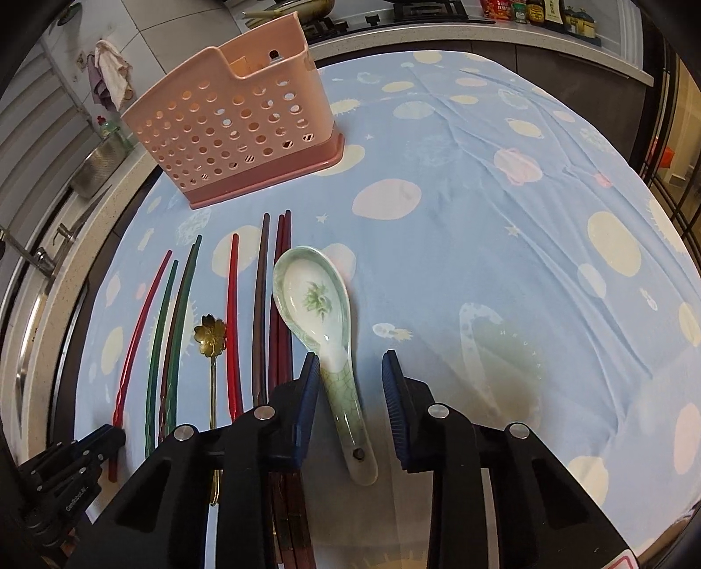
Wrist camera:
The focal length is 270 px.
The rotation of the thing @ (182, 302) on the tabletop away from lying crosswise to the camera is 89 degrees.
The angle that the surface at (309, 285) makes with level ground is 22 degrees.
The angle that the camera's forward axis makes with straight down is 35 degrees.
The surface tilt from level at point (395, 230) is 0 degrees.
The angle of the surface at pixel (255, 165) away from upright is 6 degrees.
